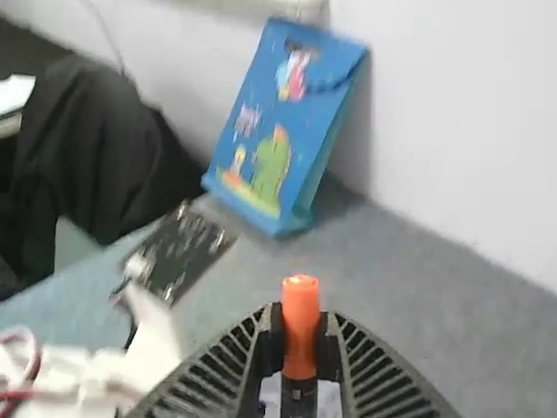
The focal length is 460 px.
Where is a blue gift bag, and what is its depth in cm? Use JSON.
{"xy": [287, 133], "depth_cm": 63.9}
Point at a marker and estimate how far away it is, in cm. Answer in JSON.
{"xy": [298, 305], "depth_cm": 12.0}
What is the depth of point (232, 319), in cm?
55.0
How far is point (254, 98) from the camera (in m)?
0.683
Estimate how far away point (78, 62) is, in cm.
84.8
